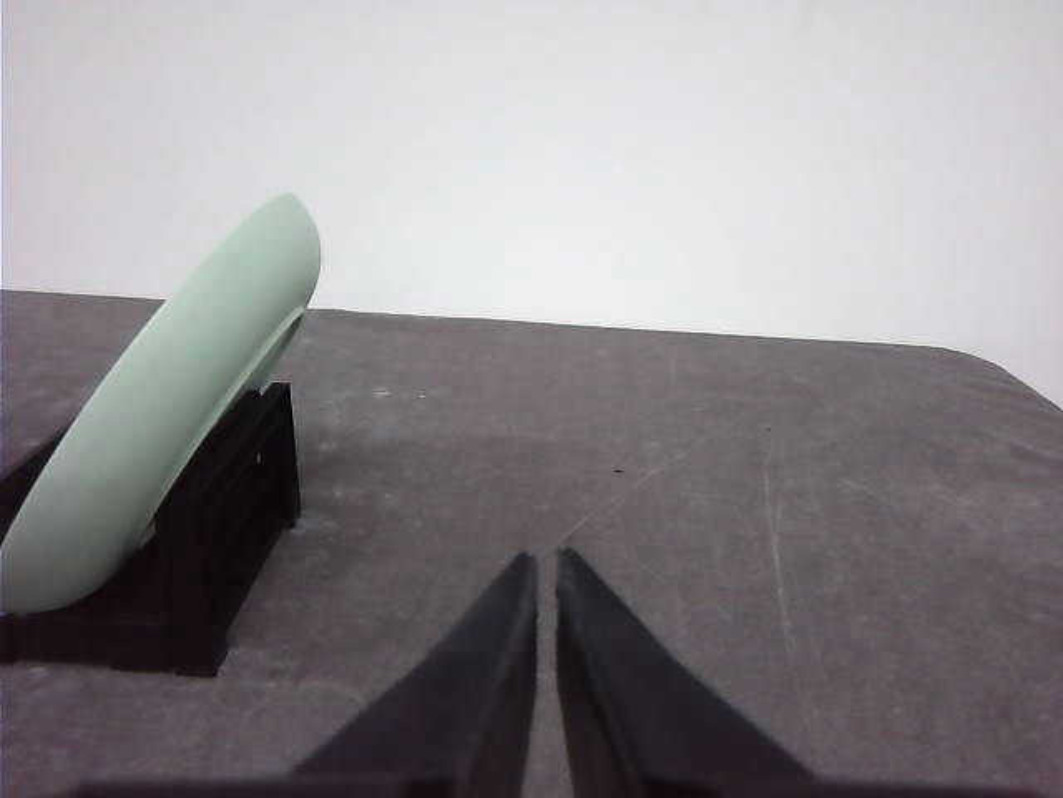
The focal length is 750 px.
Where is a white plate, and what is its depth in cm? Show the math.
Location: (208, 348)
Edge pixels: (12, 610), (306, 214)
Span in the image = sqrt((306 - 12)^2 + (610 - 214)^2) = 493 px
True span: about 17.5 cm
Distance from the camera = focal length * true span / span in the image = 750 * 17.5 / 493 = 26.6 cm
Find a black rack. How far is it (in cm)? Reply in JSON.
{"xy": [160, 615], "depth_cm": 29.6}
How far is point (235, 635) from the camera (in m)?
0.324
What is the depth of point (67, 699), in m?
0.287
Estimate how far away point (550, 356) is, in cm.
65.4
